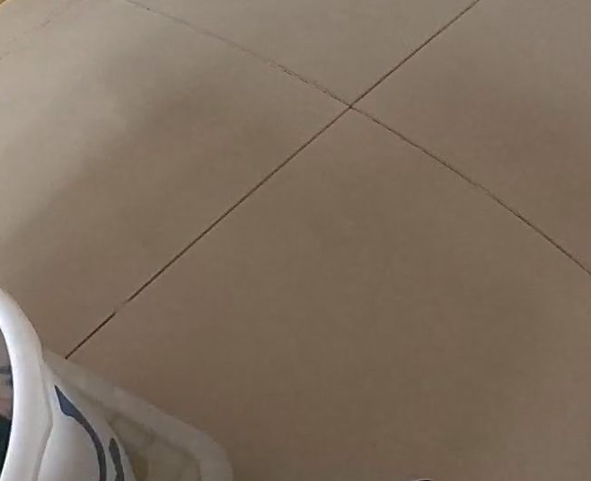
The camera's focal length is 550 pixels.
Tell me the distance from the camera to the surface at x=489, y=77.
Answer: 69.2 cm
Camera distance of the surface at x=333, y=356?
Answer: 51.1 cm
What depth does the camera see the surface at x=145, y=315 at?
Answer: 55.0 cm
The surface at x=489, y=77 is how far from the surface at x=87, y=277?
Answer: 56.9 cm
How far is the surface at x=333, y=356 from the surface at x=222, y=193?
Answer: 22.9 cm
Estimate how far the surface at x=373, y=236 lies from the surface at x=148, y=342 in the physical scene.
Answer: 25.5 cm
How far away does the surface at x=87, y=277 sit from the point where this was shot?
Answer: 58.1 cm
Depth estimate for the surface at x=148, y=342, please.
Answer: 53.3 cm
